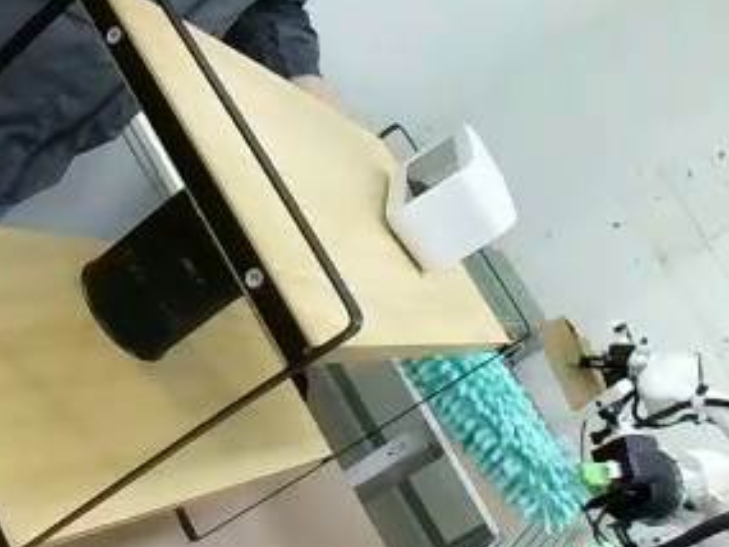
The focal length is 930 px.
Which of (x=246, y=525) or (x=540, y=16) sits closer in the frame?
(x=246, y=525)

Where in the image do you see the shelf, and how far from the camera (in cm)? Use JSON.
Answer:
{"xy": [31, 371], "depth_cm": 48.9}

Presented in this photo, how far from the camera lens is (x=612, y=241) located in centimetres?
358.1

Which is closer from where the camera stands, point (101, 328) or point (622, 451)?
point (101, 328)

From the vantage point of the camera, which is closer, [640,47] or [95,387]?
[95,387]

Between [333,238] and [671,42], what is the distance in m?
3.435

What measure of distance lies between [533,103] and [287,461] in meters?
3.222

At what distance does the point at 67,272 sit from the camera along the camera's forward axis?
57.8 cm

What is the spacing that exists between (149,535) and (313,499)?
33.1cm

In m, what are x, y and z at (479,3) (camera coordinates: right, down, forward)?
(0.421, -0.957, 3.201)

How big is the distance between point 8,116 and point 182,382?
0.288 m

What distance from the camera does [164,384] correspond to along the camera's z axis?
604mm

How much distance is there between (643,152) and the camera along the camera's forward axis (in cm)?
356.1

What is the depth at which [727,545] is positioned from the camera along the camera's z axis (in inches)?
37.93

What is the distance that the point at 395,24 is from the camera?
3.109 meters

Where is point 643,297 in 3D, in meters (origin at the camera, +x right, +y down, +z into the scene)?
(1.093, 0.085, 3.527)

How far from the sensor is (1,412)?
444mm

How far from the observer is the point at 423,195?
55.9cm
